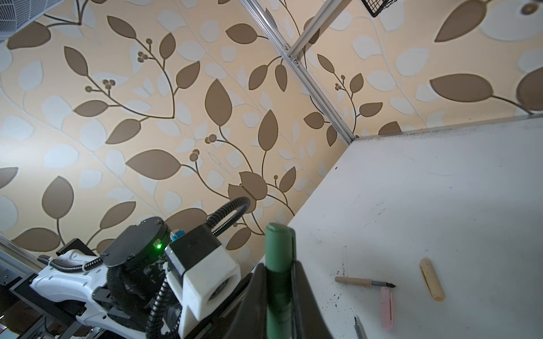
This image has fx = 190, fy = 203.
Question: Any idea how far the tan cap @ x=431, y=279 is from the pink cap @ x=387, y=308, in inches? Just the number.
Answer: 3.2

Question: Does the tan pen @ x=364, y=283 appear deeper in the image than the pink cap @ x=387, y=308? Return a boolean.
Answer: True

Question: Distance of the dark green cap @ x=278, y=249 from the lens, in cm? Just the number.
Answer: 8.6

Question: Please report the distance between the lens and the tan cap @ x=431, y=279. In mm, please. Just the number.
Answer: 291

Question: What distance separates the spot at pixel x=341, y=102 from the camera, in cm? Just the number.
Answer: 76.0

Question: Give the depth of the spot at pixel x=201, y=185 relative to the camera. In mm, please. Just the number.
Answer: 686

